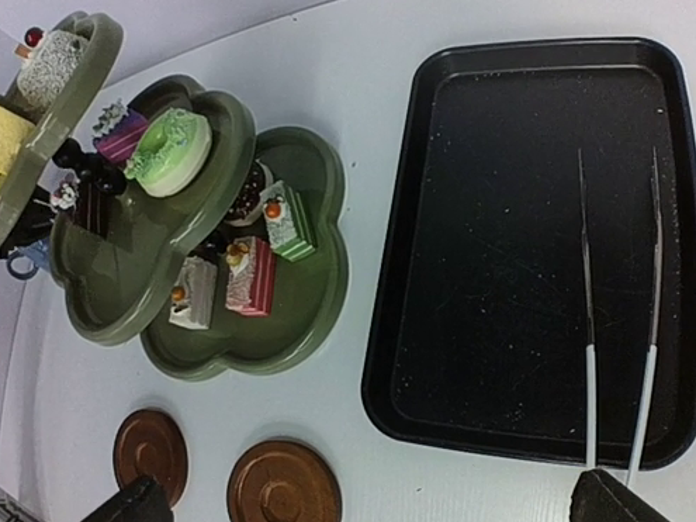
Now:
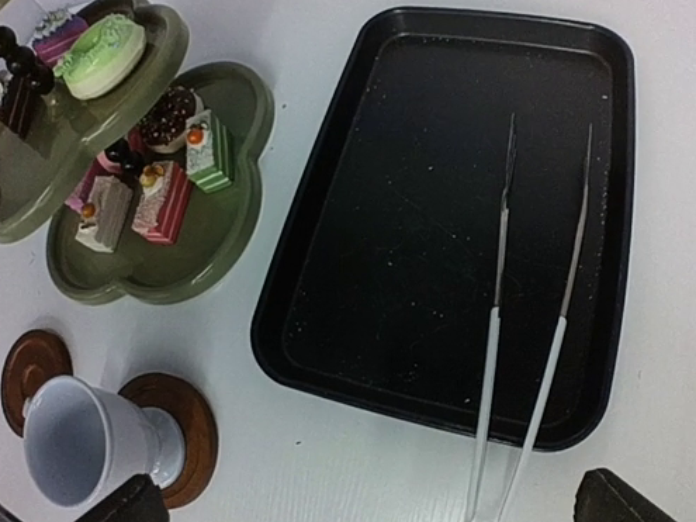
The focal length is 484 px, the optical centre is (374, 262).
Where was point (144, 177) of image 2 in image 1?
[229, 257]
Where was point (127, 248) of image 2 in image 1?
[222, 324]
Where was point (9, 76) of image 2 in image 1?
[77, 180]
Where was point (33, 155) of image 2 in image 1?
[116, 252]
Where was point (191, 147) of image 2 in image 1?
[271, 220]
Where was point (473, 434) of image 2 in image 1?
[582, 463]
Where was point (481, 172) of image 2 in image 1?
[556, 207]
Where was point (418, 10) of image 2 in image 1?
[465, 49]
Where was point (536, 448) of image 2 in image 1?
[641, 468]
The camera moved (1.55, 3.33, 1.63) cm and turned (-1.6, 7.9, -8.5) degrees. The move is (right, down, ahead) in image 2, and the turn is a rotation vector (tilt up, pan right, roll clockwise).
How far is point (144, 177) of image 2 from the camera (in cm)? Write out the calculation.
In image 1: (229, 257)
Lens distortion: too large to triangulate
Estimated depth ~ 37.0 cm
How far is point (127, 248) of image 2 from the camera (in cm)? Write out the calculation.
In image 1: (222, 324)
Lens distortion: too large to triangulate
Estimated depth ~ 40.8 cm
